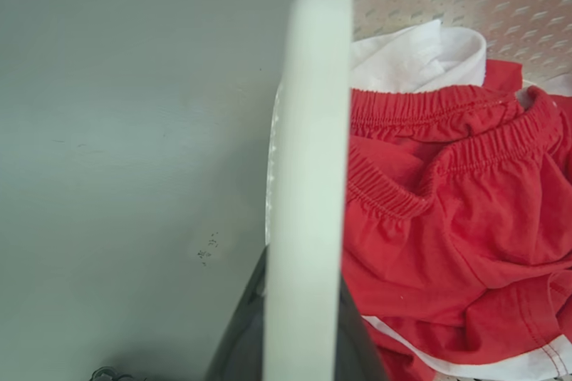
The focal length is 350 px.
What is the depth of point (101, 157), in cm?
33.1
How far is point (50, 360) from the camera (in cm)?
35.2
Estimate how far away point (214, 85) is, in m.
0.35
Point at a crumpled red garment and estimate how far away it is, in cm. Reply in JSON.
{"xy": [478, 232], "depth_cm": 16.8}
